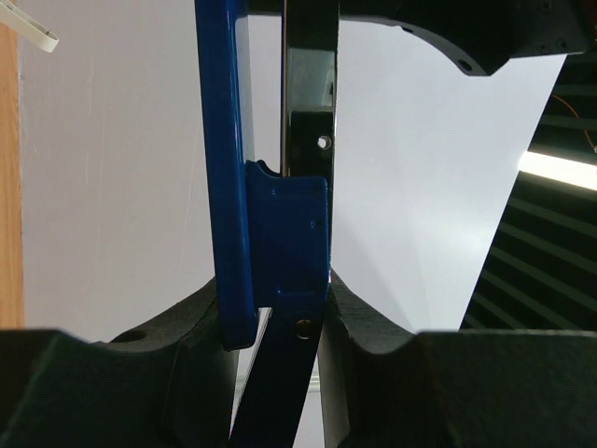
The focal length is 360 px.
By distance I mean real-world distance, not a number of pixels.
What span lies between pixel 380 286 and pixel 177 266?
15.87 inches

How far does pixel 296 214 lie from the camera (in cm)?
9.5

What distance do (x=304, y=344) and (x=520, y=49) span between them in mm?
145

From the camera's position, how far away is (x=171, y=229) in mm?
598

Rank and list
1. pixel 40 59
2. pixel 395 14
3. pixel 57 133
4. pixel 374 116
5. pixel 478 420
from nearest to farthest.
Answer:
1. pixel 478 420
2. pixel 395 14
3. pixel 40 59
4. pixel 57 133
5. pixel 374 116

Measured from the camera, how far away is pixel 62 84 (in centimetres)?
48.7

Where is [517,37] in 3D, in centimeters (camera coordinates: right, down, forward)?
(8.9, -7.4, 14.4)

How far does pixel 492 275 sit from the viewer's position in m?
1.834

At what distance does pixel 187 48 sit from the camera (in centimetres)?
51.4

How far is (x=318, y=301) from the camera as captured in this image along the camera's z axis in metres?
0.100

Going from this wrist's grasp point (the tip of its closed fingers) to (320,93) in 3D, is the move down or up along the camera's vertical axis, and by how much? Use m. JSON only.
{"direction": "up", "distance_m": 0.053}

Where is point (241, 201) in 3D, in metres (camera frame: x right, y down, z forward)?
(-0.013, -0.005, 0.089)

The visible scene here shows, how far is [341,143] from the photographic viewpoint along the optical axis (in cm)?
62.5

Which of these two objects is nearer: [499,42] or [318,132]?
[318,132]

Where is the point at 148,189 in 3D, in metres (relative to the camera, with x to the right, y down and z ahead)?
(-0.230, -0.049, 0.567)

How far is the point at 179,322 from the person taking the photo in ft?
0.274

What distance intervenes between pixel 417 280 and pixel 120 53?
0.675m

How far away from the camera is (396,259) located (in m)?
0.740

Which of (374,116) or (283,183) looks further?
(374,116)

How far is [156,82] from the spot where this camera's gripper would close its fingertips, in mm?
471

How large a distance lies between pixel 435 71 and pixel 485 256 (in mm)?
423

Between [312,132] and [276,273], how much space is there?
39 mm

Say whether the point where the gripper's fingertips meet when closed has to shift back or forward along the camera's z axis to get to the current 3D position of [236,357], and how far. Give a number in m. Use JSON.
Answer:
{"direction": "back", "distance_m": 0.041}

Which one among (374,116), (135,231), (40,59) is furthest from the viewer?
(374,116)

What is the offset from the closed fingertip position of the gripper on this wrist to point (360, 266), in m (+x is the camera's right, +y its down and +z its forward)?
(0.135, 0.070, 0.574)

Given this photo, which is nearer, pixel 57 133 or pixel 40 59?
pixel 40 59

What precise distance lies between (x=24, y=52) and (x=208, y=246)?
0.367 m
